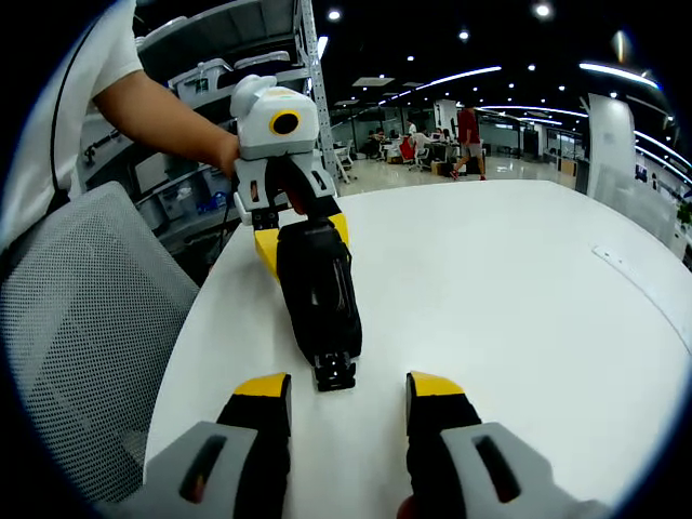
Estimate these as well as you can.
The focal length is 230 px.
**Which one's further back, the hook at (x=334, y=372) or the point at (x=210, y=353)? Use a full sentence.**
Looking at the hook at (x=334, y=372) and the point at (x=210, y=353), the one further back is the point at (x=210, y=353).

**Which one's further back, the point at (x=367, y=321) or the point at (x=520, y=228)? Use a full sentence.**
Looking at the point at (x=367, y=321) and the point at (x=520, y=228), the one further back is the point at (x=520, y=228).

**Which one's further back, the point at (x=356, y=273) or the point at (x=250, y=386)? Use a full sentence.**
Looking at the point at (x=356, y=273) and the point at (x=250, y=386), the one further back is the point at (x=356, y=273).

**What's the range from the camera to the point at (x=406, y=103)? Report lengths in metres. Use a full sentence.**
The photo places the point at (x=406, y=103) at a depth of 4.821 m.

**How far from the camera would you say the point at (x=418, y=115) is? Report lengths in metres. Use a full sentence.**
The depth of the point at (x=418, y=115) is 4.921 m.

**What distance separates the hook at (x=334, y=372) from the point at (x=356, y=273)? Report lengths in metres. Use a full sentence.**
Taking depth into account, the hook at (x=334, y=372) and the point at (x=356, y=273) are 0.132 m apart.

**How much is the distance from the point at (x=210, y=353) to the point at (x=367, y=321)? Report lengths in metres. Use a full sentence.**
The distance separating the point at (x=210, y=353) and the point at (x=367, y=321) is roughly 0.144 m.

